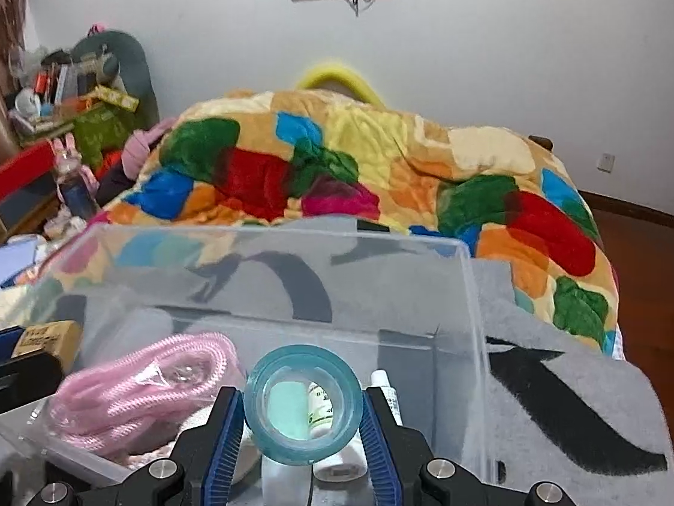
object width the teal tape roll located at (289, 363): 0.036 m
spatial distance the colourful quilt located at (289, 154) to the teal tape roll located at (289, 363): 0.592 m
the teal tape roll located at (289, 363) z-depth: 0.119 m
